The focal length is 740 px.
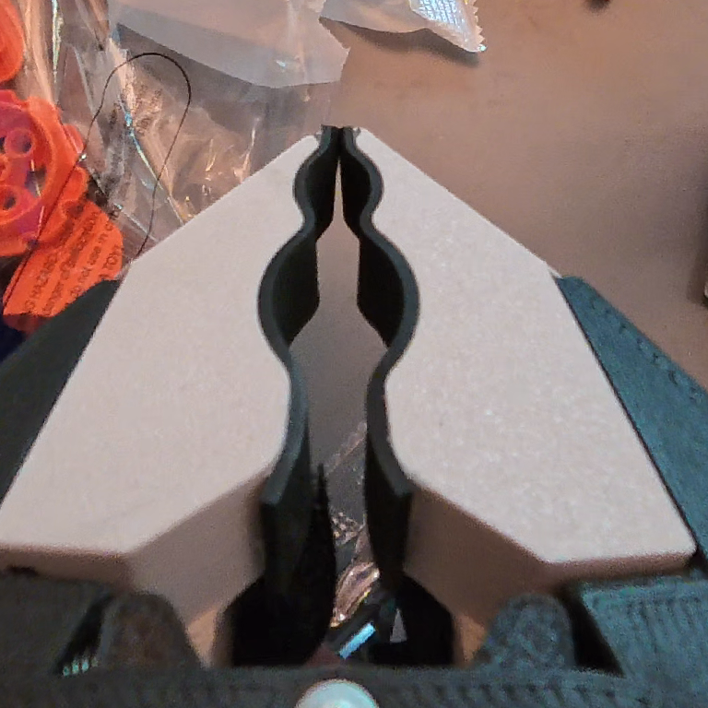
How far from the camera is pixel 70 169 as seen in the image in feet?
0.558

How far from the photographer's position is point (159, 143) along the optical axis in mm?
164

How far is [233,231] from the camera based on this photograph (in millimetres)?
102

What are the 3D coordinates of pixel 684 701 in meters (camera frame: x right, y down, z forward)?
(0.024, 0.024, 0.060)

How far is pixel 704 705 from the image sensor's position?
0.060 meters

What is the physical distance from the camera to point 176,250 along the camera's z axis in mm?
99

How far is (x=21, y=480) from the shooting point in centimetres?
7.3

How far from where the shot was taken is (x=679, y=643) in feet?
0.208

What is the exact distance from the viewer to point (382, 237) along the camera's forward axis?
10.2 centimetres

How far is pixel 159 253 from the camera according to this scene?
3.85 inches
